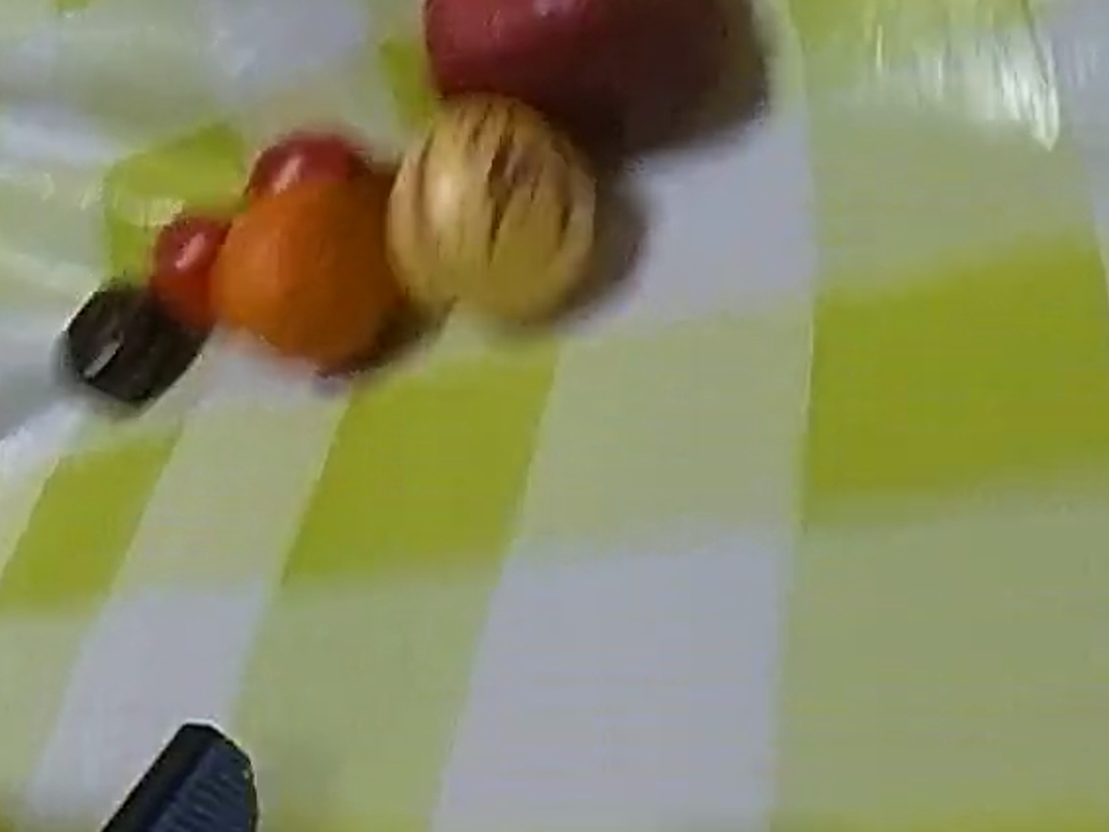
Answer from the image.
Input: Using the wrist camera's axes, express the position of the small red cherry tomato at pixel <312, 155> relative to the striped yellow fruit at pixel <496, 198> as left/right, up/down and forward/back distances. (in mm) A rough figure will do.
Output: left by 58; up by 23; forward by 54
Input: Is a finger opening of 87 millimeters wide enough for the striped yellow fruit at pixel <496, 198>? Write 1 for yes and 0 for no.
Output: 1
